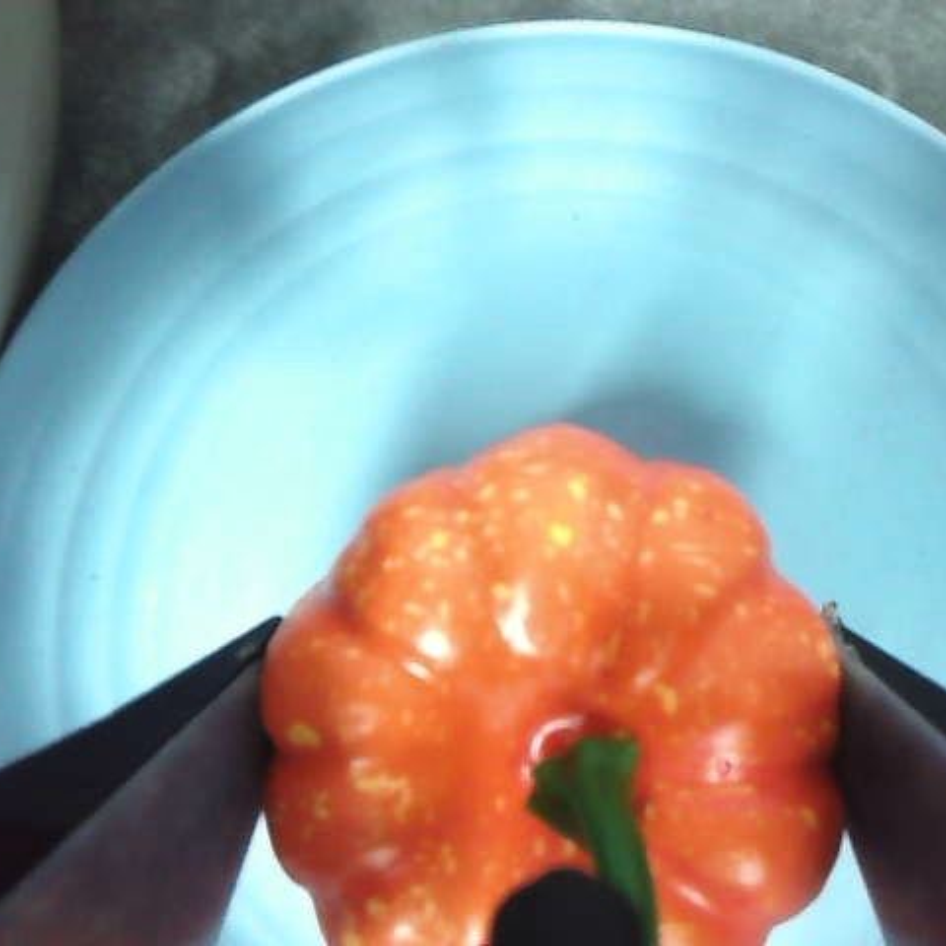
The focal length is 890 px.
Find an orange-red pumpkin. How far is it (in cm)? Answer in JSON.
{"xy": [556, 572], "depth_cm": 10.6}
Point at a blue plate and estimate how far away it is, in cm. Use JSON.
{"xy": [596, 237], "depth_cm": 16.2}
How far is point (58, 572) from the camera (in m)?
0.15
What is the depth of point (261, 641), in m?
0.12
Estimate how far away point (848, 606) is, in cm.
16.3
